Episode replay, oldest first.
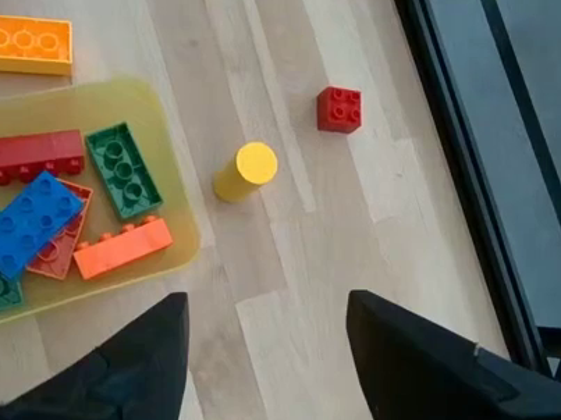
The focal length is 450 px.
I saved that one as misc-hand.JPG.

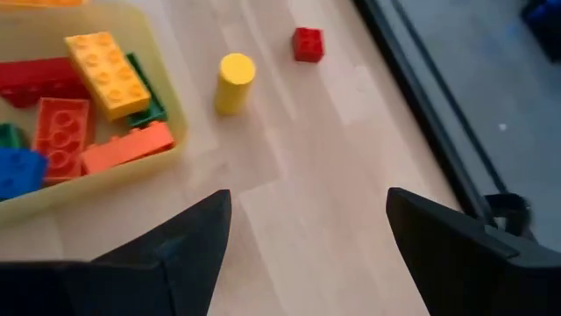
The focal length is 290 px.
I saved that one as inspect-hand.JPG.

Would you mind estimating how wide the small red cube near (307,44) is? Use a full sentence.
The real width of the small red cube near (307,44) is roughly 3.4 centimeters.
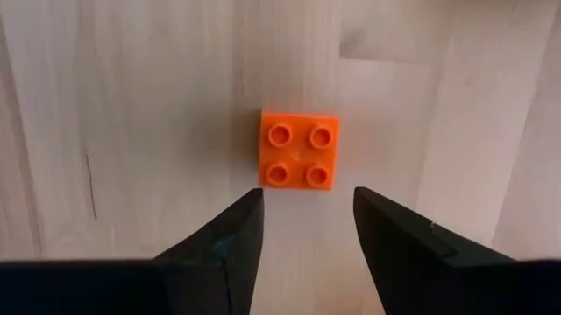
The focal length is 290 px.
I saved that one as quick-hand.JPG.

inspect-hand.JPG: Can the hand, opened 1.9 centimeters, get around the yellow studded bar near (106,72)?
no
